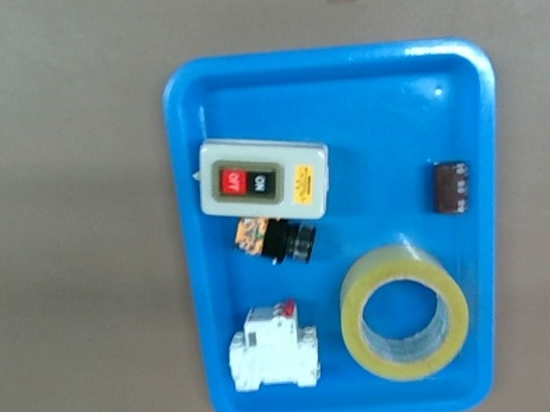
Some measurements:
### Turn this picture through a half turn: is the tape then on the right or left of it?
A. left B. right
A

### Which of the tape or the blue tray @ 396,109 could be photographed in full against the smaller backdrop?
A. the tape B. the blue tray
A

### If an opening were sized for the blue tray @ 396,109 but the tape needed to pass through, would it be too wide or too narrow?
A. too narrow B. too wide
B

